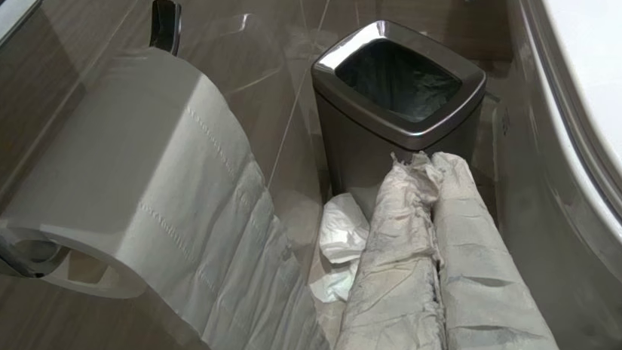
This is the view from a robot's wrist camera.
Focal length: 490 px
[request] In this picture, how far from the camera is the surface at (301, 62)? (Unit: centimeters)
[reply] 74.2 cm
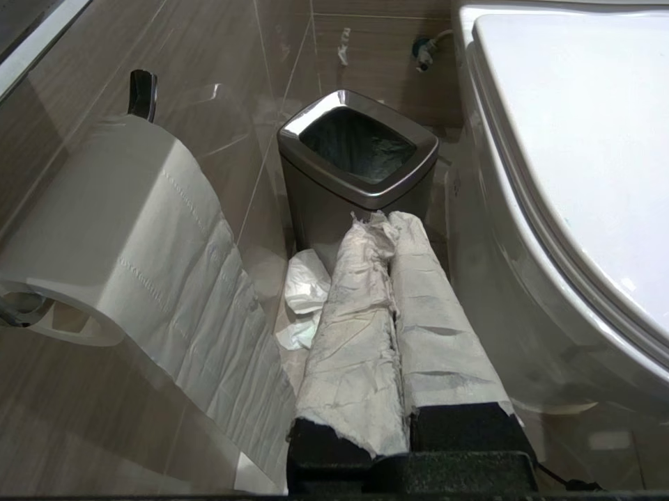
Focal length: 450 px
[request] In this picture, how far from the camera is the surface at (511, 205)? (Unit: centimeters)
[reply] 44.9 cm
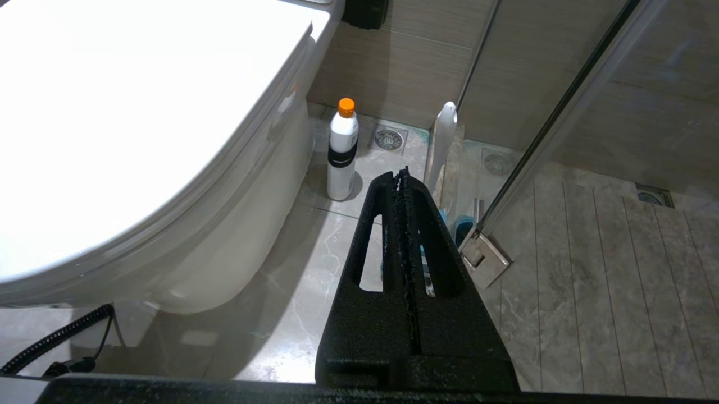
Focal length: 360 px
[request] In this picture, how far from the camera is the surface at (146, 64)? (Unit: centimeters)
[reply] 44.3 cm
